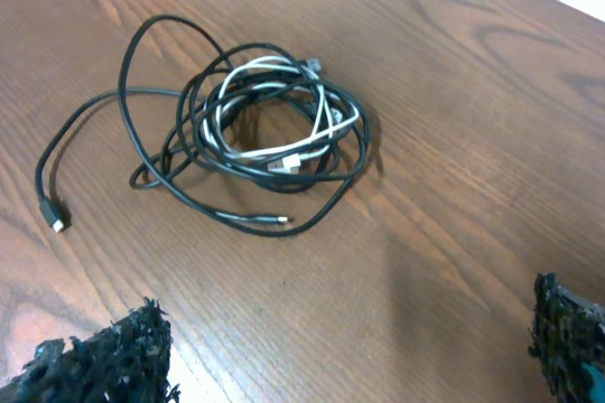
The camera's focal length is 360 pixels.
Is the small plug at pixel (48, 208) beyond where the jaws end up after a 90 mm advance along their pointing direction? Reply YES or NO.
YES

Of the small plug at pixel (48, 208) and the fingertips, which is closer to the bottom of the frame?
the fingertips

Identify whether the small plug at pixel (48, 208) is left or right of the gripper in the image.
left

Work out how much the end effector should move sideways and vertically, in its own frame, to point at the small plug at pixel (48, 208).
230 mm left; 52 mm down

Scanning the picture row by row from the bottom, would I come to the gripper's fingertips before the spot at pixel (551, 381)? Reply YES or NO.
NO

